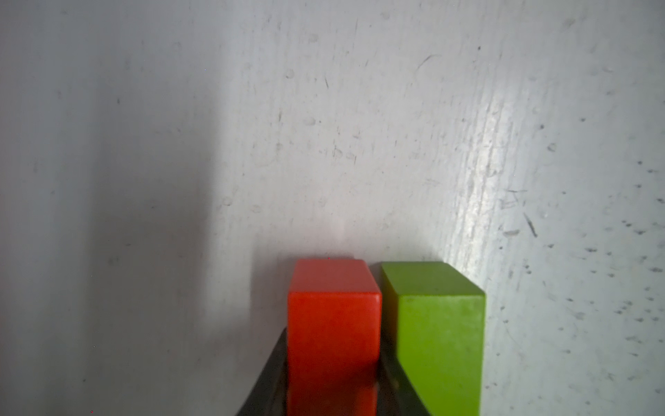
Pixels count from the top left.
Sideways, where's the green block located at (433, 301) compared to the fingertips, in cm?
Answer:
right: 3.3
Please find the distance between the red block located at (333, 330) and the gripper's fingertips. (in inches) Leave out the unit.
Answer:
1.0
